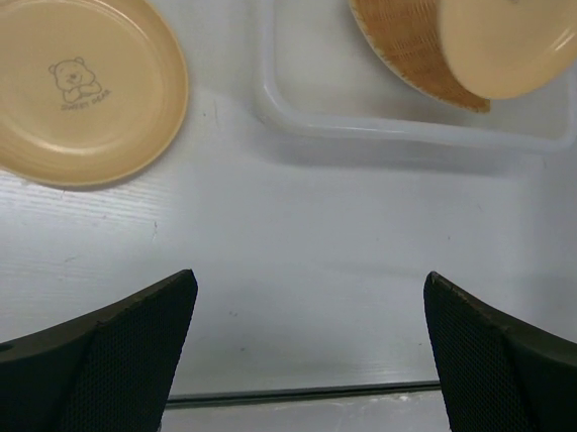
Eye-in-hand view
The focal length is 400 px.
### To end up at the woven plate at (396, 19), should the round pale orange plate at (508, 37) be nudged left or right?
left

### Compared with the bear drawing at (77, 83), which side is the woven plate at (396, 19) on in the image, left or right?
right

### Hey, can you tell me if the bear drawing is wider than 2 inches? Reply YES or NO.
NO

